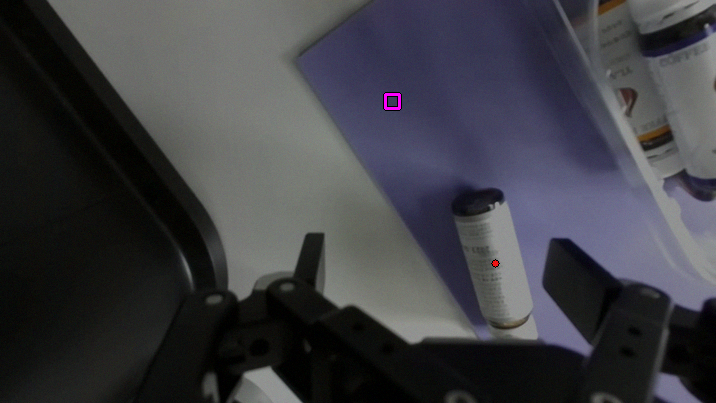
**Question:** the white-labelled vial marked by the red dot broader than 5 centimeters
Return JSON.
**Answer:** {"answer": false}

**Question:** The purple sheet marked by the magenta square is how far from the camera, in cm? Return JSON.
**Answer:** {"answer_cm": 18.2}

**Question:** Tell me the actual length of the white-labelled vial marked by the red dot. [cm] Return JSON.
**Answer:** {"answer_cm": 6.6}

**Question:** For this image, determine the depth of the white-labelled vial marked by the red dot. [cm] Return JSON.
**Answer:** {"answer_cm": 18.0}

